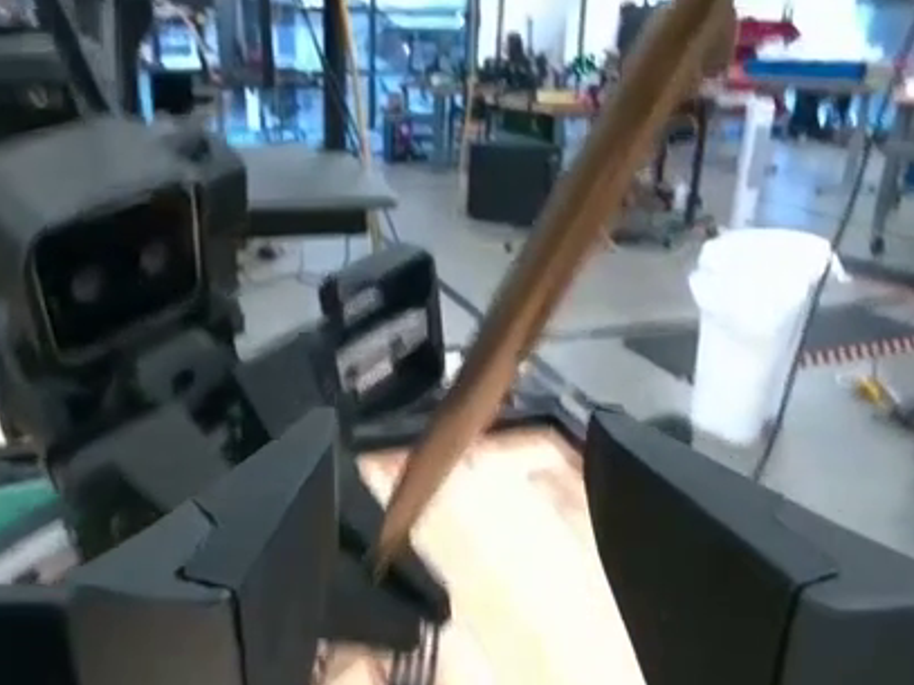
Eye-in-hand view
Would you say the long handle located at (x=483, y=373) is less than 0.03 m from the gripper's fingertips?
yes
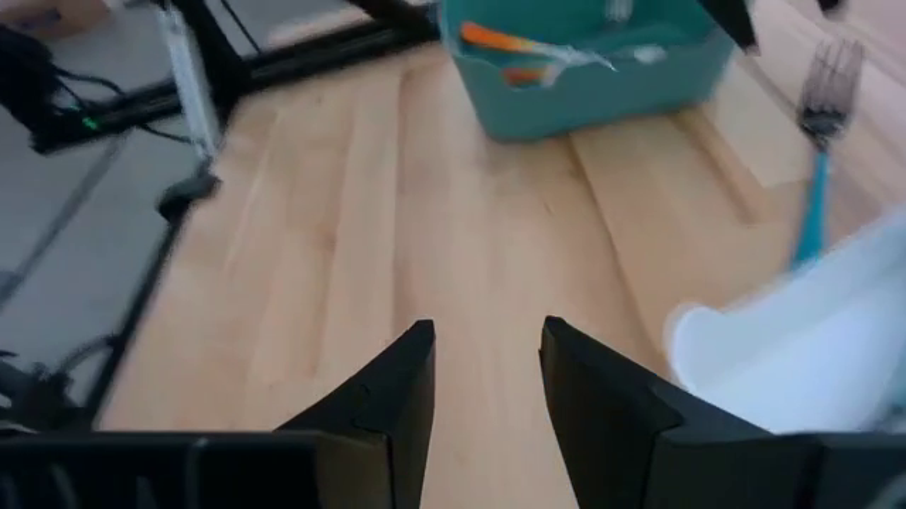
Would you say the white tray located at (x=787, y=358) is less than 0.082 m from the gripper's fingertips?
no
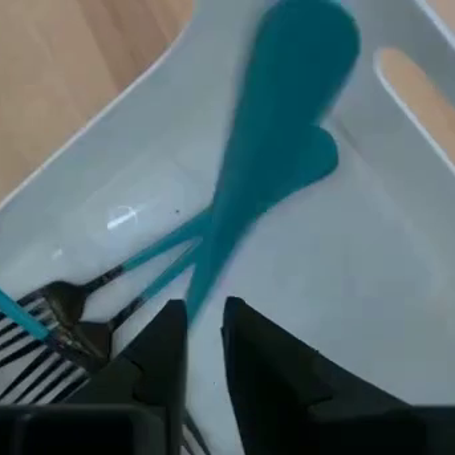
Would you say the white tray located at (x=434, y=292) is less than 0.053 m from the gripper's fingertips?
no
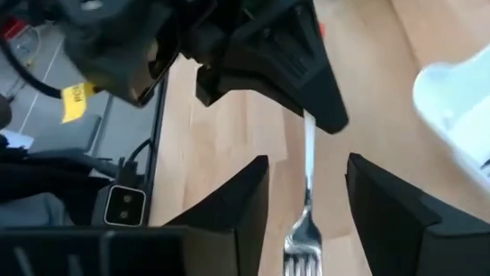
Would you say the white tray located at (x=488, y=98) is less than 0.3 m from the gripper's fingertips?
yes
